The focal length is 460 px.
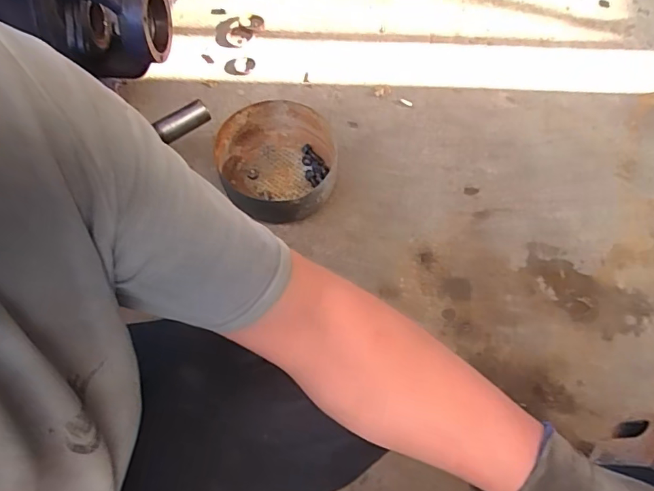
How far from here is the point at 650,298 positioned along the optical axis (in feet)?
3.090

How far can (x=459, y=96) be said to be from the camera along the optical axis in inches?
45.36

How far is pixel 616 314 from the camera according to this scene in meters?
0.928

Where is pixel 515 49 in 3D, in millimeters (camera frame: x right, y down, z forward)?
(505, -525, 1232)

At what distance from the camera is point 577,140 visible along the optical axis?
1105 mm

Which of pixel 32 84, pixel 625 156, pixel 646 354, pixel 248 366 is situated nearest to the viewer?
pixel 32 84

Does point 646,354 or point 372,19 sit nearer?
point 646,354

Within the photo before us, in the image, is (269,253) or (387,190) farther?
(387,190)

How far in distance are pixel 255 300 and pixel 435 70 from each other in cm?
108.9

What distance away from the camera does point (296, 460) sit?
420 millimetres

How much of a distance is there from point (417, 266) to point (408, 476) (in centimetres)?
39.7

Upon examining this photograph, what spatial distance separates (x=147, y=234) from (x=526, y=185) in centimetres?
97.3

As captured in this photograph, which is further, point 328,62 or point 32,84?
point 328,62

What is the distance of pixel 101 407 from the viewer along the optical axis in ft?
1.118

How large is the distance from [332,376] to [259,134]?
0.819m

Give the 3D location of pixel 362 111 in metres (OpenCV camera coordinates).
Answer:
(0.086, -0.330, 1.133)

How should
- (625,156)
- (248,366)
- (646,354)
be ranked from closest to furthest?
(248,366), (646,354), (625,156)

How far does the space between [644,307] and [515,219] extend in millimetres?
303

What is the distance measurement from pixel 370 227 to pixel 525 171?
39.8cm

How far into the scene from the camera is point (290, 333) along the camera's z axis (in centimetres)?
36.1

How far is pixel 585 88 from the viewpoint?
3.906ft

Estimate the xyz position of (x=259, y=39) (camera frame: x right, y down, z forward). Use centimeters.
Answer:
(-17.8, -54.2, 121.4)

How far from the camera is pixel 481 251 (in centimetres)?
98.3
